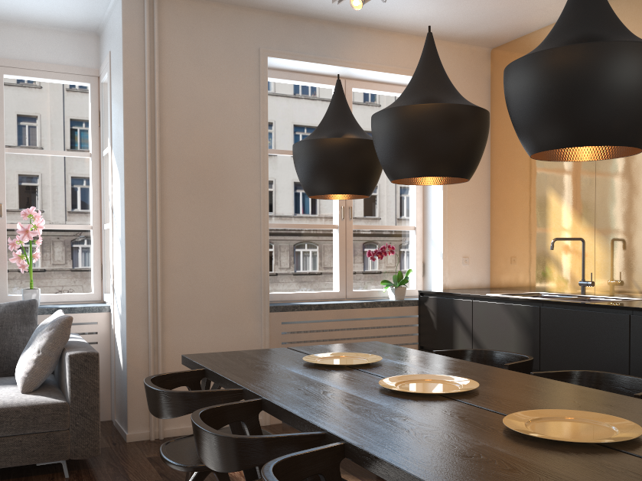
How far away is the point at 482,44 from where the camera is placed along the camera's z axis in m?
5.33

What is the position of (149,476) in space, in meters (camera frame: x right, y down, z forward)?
(-0.90, 1.24, 3.51)

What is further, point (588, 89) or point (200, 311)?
point (200, 311)

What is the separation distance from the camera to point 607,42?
156 centimetres

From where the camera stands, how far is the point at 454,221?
5271mm

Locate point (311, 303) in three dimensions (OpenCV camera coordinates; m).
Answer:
(-0.06, 0.45, 4.74)

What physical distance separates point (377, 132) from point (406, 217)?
170ft

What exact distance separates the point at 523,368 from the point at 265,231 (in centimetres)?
212

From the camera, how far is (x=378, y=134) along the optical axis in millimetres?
2314

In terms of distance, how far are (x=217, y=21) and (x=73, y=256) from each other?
53868 mm

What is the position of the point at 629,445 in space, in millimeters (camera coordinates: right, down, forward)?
(764, 507, 1638)

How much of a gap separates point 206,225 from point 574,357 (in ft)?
7.82

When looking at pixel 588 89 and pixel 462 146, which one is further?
pixel 462 146

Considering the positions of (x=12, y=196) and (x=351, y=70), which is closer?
(x=351, y=70)

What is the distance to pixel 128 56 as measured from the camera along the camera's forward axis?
4232mm

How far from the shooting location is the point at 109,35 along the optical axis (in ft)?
15.3

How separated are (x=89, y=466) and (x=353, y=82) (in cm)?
323

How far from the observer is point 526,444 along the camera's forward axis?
1653 mm

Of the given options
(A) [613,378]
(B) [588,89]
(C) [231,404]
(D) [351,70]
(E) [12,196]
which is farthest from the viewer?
(E) [12,196]

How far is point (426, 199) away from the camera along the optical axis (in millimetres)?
5405

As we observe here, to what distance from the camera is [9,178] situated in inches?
2133

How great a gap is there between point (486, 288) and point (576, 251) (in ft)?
2.82

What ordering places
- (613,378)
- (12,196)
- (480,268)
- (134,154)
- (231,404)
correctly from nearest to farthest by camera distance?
(231,404) → (613,378) → (134,154) → (480,268) → (12,196)
